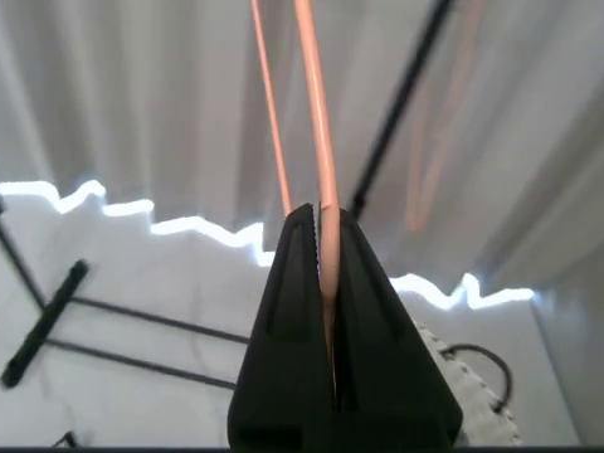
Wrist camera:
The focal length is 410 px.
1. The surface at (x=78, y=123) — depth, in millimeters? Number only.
1282
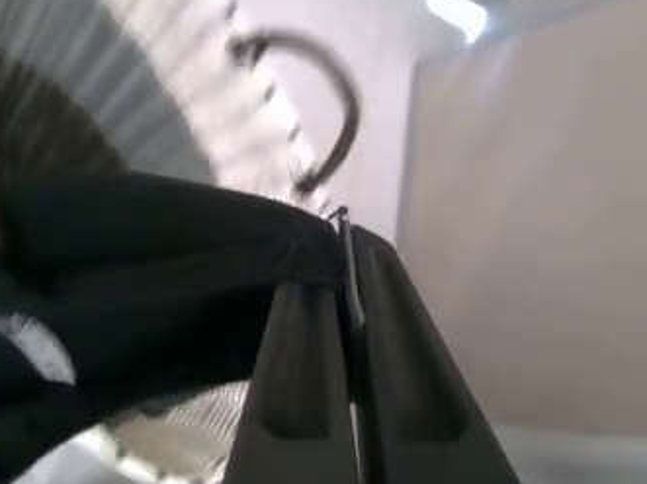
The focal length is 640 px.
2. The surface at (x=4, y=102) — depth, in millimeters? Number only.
711
